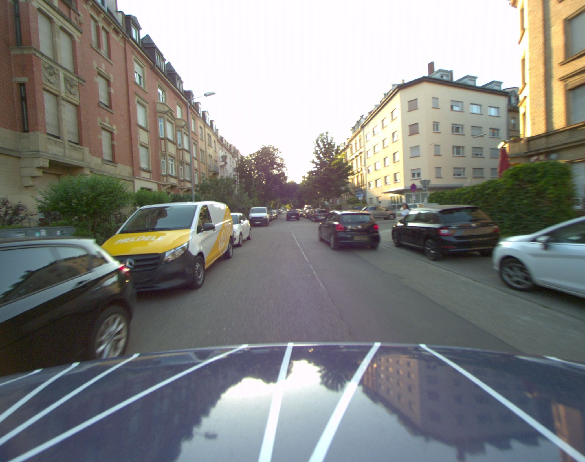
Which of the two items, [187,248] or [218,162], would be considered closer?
[187,248]

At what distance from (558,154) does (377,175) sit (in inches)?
1090

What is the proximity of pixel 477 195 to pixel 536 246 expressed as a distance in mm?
8160

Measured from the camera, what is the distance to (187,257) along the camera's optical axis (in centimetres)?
496

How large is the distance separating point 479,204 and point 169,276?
39.7ft

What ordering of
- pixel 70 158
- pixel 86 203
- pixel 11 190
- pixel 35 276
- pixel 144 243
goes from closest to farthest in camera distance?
pixel 35 276
pixel 144 243
pixel 86 203
pixel 11 190
pixel 70 158

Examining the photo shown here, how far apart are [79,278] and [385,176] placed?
40.5 meters

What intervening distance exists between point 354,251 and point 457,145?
1289 inches

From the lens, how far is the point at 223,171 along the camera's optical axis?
49.6 meters

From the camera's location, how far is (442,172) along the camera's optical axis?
31361 millimetres

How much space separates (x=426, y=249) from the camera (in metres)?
7.29

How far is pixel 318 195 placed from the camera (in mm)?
43411

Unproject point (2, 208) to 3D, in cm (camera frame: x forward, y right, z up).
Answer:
(880, -1004, 79)

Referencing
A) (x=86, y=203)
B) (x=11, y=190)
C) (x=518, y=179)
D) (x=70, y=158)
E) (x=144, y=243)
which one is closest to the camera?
(x=144, y=243)

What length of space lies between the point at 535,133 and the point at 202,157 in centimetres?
3576

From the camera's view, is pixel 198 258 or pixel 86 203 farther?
pixel 86 203

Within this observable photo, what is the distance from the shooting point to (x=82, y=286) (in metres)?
2.58

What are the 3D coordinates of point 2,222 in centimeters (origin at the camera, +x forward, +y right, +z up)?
(872, -991, 29)

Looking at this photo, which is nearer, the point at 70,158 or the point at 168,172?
the point at 70,158

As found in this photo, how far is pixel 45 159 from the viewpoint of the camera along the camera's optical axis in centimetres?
1108

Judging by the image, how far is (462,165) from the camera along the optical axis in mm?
32577

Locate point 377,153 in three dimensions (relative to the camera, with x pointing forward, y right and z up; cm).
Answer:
(4096, 1371, 1258)

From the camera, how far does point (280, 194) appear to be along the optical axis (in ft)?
165
